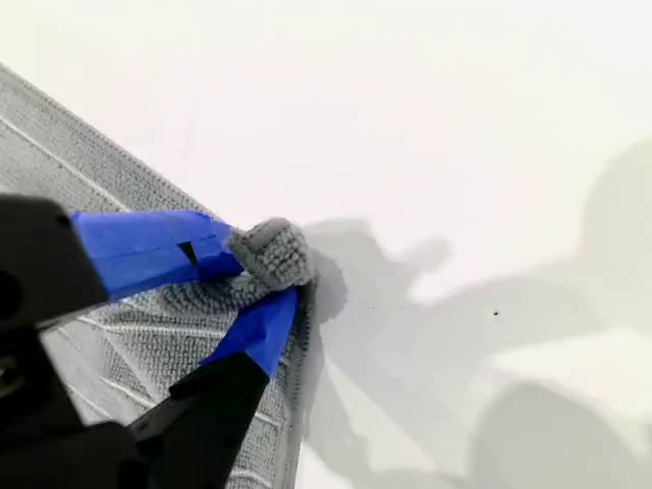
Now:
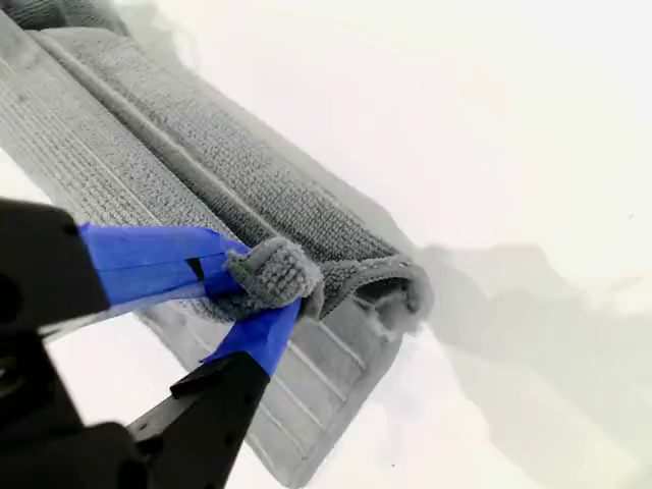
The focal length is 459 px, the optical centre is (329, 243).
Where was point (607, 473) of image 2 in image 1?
out of view
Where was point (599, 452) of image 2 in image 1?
out of view
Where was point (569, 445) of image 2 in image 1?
out of view
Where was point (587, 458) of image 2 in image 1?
out of view
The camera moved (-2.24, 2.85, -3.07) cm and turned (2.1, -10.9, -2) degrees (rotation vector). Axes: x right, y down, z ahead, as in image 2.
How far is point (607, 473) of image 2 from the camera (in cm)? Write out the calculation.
Same point in image 1: out of view, so can't triangulate
Depth by eye ≈ 16.9 cm
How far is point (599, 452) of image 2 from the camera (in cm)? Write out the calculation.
Same point in image 1: out of view, so can't triangulate
Depth by eye ≈ 16.9 cm
